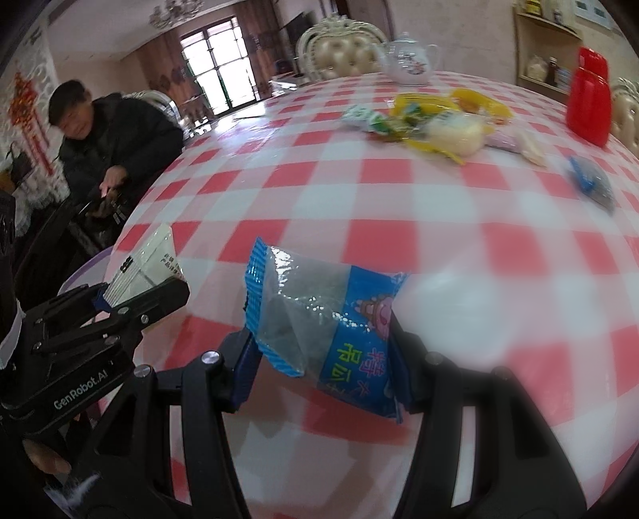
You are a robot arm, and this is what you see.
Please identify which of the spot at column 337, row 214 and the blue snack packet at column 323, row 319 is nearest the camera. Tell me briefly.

The blue snack packet at column 323, row 319.

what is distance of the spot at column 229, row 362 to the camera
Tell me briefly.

I'd say 3.0 in.

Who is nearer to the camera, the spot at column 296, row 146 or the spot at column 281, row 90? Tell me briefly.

The spot at column 296, row 146 is nearer.

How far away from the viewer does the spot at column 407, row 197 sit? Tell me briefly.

Depth: 8.3 in.

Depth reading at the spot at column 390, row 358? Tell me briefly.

Close to 3.4 in.

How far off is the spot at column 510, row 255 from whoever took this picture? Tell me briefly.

The spot at column 510, row 255 sits about 5.7 in away.

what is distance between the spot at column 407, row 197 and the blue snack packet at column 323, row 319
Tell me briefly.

About 6.4 in, straight-line.

